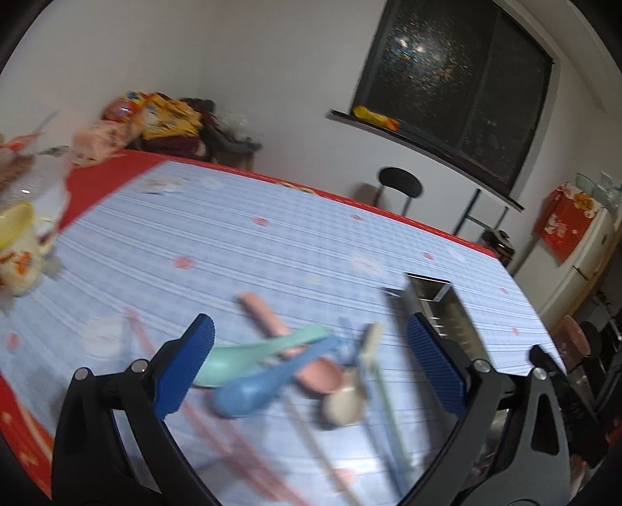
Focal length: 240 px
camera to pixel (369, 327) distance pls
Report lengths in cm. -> 26 centimetres
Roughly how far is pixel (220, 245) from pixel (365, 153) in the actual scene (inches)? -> 44 inches
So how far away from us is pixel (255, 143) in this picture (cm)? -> 100 centimetres
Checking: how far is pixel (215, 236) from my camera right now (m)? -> 0.33 metres
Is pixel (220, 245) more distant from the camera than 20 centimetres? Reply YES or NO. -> YES
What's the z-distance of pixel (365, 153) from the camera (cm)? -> 121 centimetres
